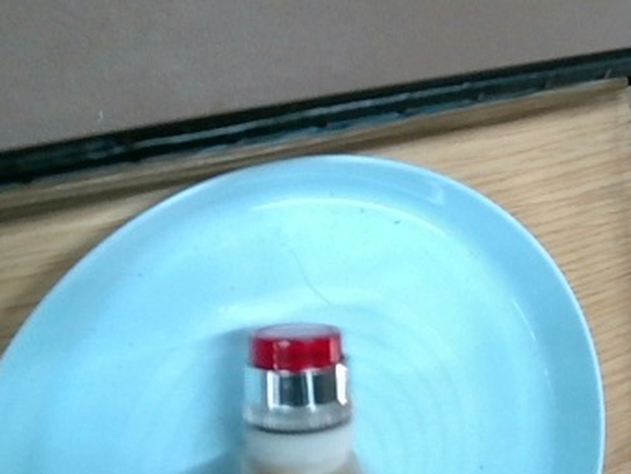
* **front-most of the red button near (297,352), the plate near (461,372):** red button
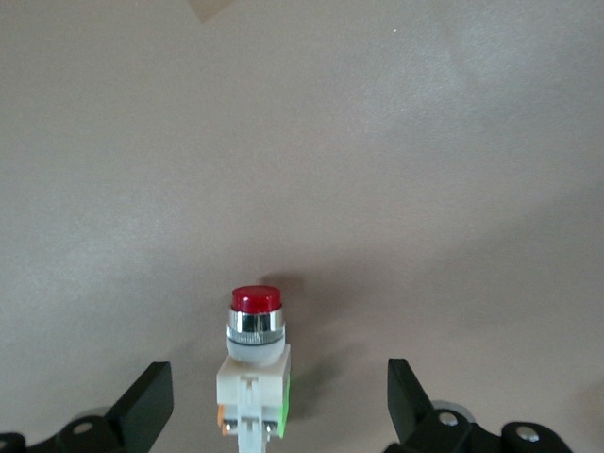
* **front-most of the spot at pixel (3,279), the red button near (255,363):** red button near (255,363)
